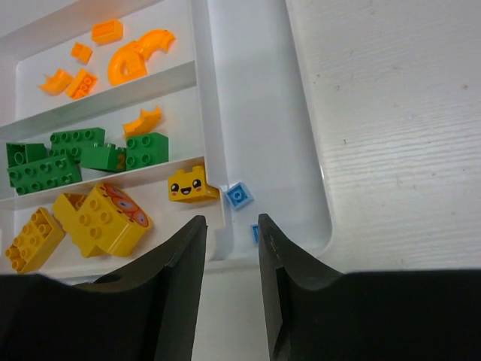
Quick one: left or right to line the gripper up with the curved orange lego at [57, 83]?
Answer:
left
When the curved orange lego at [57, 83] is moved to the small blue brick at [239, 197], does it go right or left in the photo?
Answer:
right
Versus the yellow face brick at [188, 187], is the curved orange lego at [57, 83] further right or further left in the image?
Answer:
left
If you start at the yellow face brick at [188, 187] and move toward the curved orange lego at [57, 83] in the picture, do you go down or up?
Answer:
up
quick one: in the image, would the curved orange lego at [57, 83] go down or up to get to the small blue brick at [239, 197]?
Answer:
down
